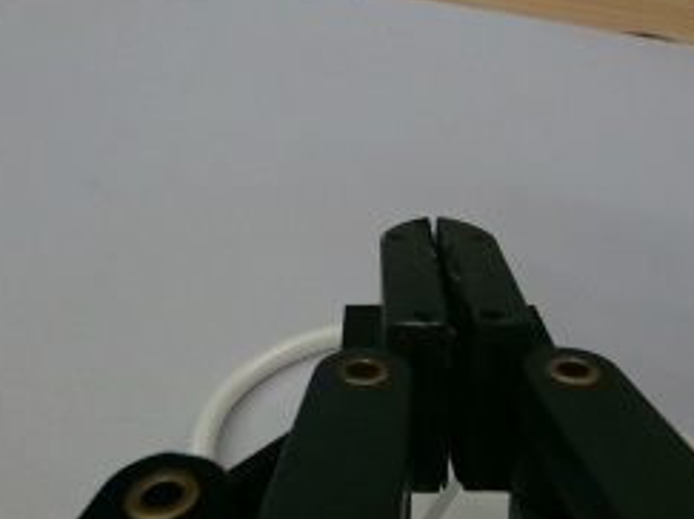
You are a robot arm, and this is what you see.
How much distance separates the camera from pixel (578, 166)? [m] Depth: 0.220 m.
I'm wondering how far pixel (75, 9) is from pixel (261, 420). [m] approx 0.300 m
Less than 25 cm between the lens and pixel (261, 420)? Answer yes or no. Yes
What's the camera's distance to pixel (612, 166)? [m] Maybe 0.218 m.
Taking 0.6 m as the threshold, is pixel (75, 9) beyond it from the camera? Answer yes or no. No
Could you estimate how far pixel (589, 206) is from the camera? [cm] Pixel (589, 206) sits about 20.7 cm away.
